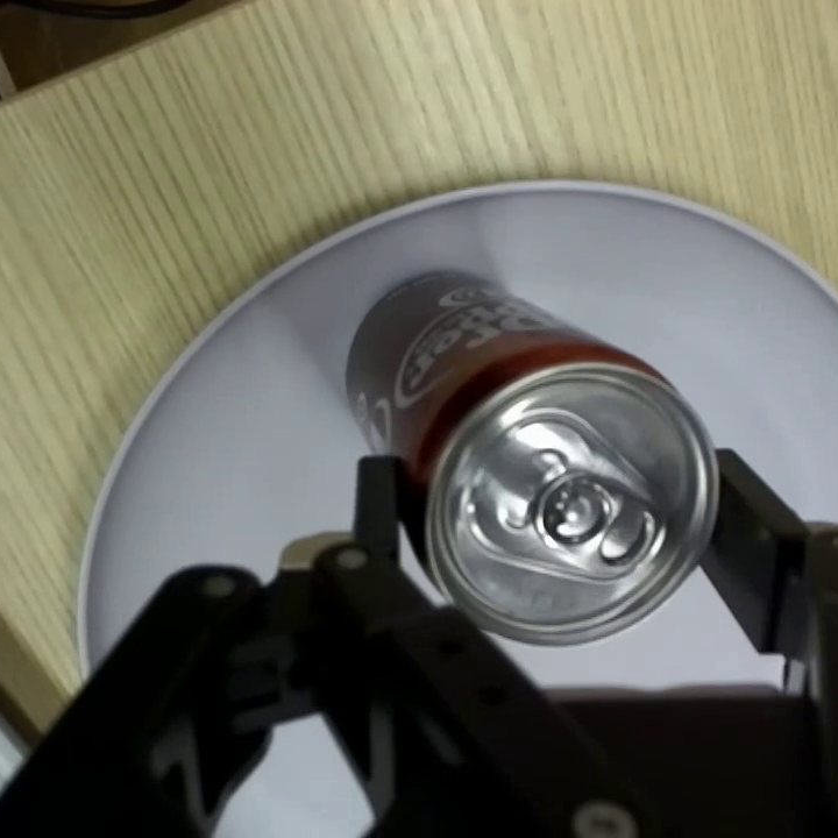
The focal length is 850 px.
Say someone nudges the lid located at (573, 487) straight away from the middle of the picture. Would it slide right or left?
right
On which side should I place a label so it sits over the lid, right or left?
right
